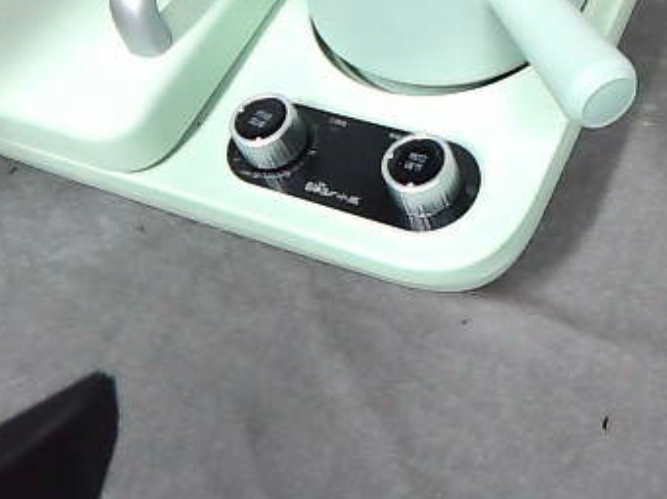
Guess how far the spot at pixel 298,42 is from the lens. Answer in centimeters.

~47.2 cm.

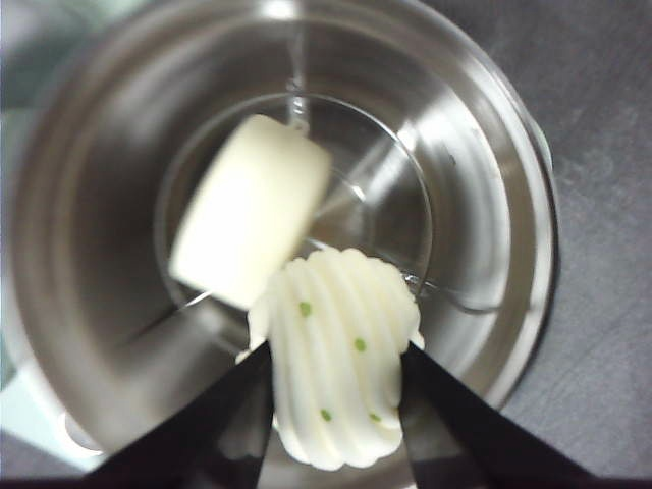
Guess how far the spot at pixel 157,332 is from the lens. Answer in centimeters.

~17.0 cm.

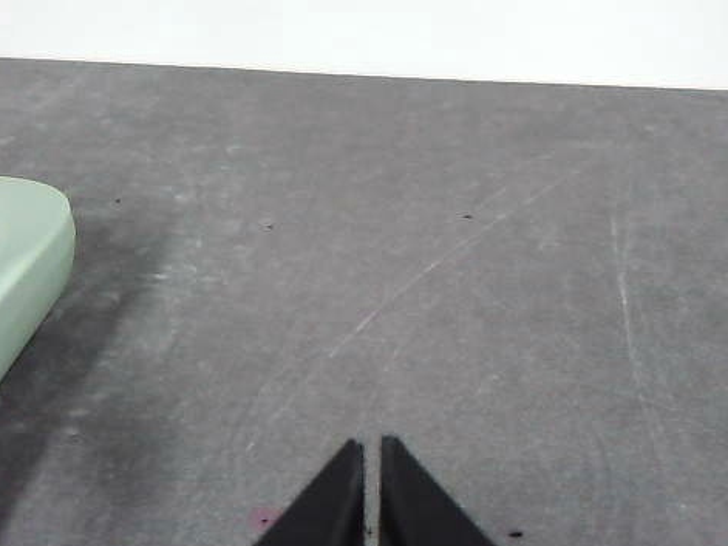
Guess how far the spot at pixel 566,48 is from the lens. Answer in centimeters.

~67.0 cm.

